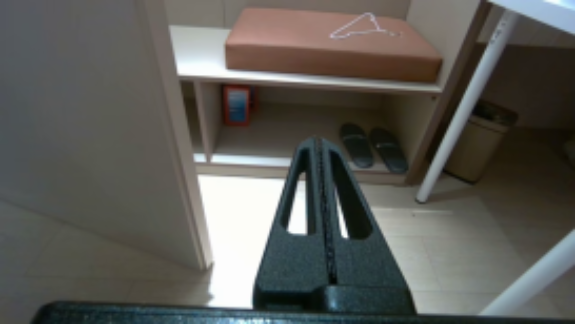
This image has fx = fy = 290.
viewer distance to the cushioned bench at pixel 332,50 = 89 centimetres.
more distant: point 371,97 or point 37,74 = Point 371,97.
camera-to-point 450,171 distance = 120 centimetres.
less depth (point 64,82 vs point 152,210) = Point 64,82.
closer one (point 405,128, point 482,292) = Point 482,292.
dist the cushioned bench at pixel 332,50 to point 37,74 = 72 centimetres.
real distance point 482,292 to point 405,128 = 61 centimetres.
